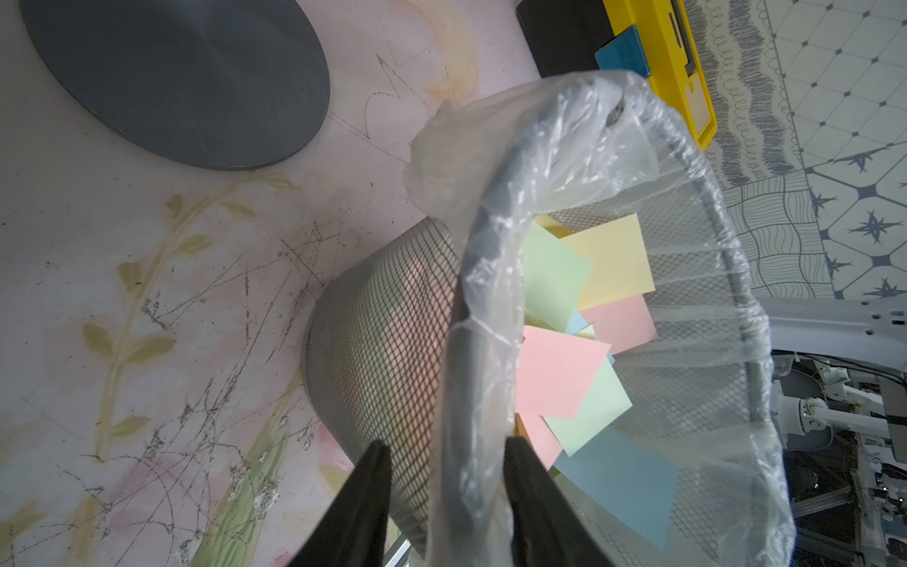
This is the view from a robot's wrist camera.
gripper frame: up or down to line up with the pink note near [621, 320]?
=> down
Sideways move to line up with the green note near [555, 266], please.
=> right: 6.5 cm
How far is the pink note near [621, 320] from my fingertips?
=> 18.3 cm
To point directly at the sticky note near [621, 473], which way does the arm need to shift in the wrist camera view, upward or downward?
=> down
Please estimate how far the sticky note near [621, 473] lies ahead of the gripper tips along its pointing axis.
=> 7.0 cm
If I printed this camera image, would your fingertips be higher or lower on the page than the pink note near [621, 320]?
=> lower
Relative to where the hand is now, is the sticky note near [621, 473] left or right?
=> right
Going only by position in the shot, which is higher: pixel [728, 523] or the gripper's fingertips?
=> the gripper's fingertips
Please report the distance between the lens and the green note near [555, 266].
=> 19.5 cm
